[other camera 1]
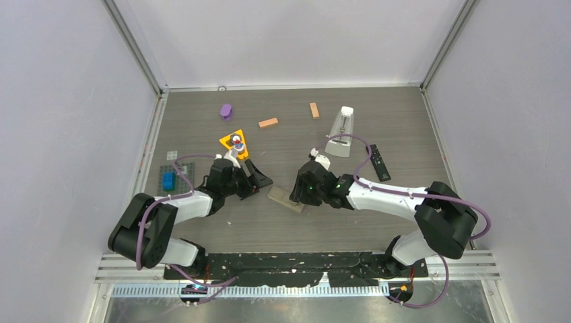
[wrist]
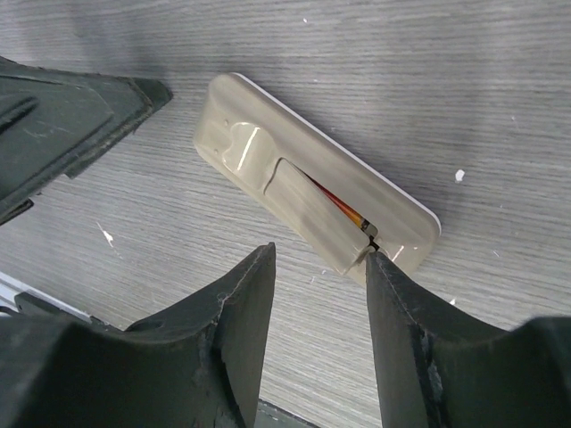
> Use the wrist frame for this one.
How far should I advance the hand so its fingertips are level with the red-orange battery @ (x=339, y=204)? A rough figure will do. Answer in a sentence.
For the fingertips to be even with the red-orange battery @ (x=339, y=204), the arm must advance 3 cm.
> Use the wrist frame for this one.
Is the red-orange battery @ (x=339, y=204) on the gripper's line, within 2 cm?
yep
